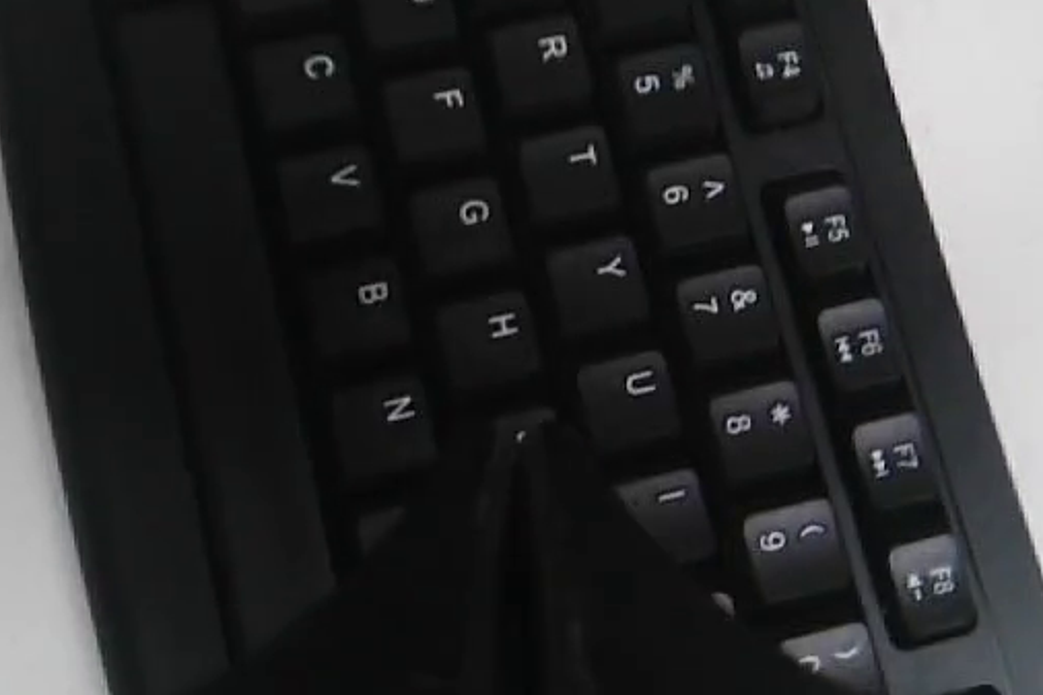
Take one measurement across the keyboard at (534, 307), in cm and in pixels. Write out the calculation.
Actual span: about 14.8 cm
Opposite edges: (31, 307), (955, 307)
Apparent span = 955 - 31 = 924 px
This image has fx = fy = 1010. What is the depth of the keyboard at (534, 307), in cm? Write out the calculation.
Distance = focal length * actual span / apparent span = 1010 * 14.8 / 924 = 16.2 cm
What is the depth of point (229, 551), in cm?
15.3
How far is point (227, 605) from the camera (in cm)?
15.3
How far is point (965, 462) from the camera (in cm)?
16.3
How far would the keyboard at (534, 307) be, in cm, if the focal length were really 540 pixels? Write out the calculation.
Distance = focal length * actual span / apparent span = 540 * 14.8 / 924 = 8.6 cm
